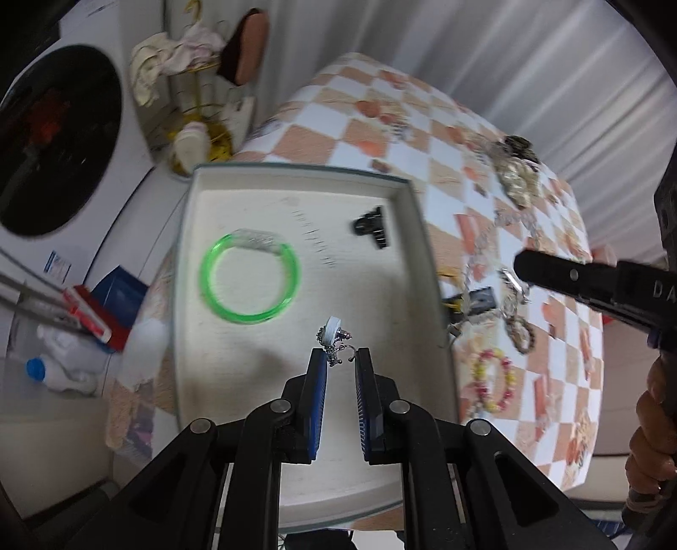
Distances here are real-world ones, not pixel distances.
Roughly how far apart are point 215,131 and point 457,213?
899 millimetres

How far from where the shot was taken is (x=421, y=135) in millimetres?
348

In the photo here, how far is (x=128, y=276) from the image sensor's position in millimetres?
633

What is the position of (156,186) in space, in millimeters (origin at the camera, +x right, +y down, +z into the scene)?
(-705, -391, 755)

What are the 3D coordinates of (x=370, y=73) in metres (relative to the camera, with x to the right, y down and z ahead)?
(0.059, -0.431, 0.388)

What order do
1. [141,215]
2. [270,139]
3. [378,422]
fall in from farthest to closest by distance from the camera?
1. [141,215]
2. [270,139]
3. [378,422]

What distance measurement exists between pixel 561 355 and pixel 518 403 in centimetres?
14.4

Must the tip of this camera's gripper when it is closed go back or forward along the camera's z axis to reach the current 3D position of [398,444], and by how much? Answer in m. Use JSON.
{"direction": "back", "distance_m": 0.063}

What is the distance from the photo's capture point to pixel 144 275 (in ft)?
2.20

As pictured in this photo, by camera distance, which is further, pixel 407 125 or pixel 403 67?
pixel 403 67

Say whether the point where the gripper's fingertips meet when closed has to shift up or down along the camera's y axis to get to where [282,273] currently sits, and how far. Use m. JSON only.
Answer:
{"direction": "up", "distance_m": 0.047}

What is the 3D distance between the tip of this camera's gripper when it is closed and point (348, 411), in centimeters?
8.7

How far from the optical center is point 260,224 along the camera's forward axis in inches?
8.57

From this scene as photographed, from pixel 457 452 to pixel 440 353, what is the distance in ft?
0.50

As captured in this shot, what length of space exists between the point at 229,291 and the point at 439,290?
17.3cm

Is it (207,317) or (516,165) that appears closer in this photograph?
(207,317)

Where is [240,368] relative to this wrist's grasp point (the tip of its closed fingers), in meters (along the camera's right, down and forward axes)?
(-0.075, 0.024, 0.048)

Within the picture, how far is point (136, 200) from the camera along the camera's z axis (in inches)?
28.13

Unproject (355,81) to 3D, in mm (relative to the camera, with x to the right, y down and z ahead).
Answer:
(24, -371, 357)

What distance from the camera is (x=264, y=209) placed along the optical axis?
0.22 meters

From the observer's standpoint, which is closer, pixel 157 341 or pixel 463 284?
pixel 157 341

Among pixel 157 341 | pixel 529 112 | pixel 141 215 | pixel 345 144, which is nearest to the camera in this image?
pixel 157 341

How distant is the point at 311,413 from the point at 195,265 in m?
0.17

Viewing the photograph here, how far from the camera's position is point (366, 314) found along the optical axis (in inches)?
8.67

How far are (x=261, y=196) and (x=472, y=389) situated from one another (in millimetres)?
286

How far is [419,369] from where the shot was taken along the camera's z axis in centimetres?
22.1

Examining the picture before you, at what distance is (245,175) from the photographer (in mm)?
208
